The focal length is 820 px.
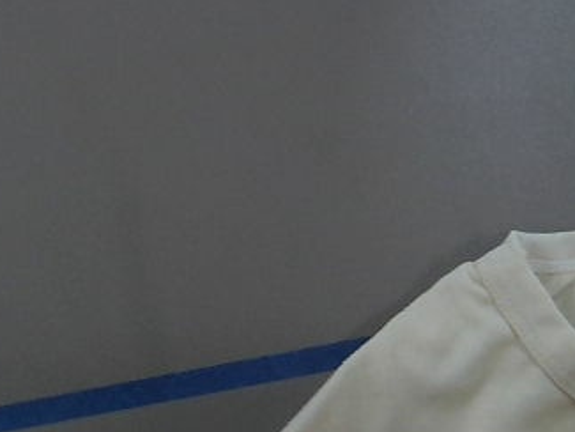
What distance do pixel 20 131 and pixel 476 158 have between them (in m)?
0.20

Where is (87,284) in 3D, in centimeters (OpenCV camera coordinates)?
(-8.1, 2.8, 33.1)

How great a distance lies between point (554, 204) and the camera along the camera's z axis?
0.34 metres

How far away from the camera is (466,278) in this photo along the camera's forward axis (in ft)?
1.05

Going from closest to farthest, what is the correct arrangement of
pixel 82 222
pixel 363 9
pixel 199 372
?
pixel 199 372 < pixel 82 222 < pixel 363 9

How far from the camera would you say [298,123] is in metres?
0.35

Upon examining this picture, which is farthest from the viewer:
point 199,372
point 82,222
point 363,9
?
point 363,9

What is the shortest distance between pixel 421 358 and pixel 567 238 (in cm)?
7.6

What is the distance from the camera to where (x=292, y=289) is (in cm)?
32.9

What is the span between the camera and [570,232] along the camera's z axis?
1.086ft

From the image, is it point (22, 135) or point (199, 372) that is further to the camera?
point (22, 135)

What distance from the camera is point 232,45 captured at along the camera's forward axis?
36.5 cm

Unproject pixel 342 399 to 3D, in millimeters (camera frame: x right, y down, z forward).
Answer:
(20, 68, 307)

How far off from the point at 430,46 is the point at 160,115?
0.398 ft

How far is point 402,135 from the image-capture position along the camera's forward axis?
349mm

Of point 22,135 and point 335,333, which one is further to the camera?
point 22,135

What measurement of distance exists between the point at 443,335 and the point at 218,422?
91mm

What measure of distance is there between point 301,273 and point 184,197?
0.06 m

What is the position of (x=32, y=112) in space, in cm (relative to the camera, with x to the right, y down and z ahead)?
(-11.2, -4.6, 35.7)

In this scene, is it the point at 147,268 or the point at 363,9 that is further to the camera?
the point at 363,9

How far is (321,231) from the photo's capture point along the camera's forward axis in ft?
1.10

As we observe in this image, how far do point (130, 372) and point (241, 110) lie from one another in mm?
120

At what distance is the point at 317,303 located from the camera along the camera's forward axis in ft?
1.07
